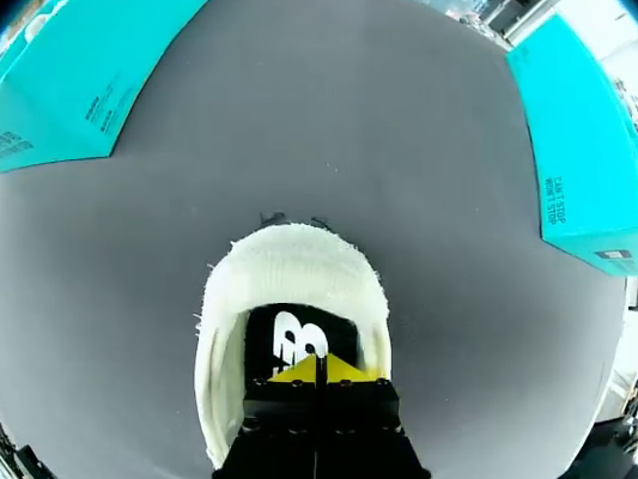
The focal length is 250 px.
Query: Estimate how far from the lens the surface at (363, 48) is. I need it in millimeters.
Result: Approx. 189 mm
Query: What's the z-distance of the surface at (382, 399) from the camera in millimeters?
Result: Approx. 65 mm
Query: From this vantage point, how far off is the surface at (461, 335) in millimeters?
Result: Approx. 171 mm
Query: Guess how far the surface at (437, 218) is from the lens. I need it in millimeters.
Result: Approx. 177 mm
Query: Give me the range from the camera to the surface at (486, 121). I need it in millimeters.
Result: Approx. 197 mm
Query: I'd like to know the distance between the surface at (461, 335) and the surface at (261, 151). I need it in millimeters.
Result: Approx. 210 mm
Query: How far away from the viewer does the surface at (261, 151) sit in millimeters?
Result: Approx. 167 mm
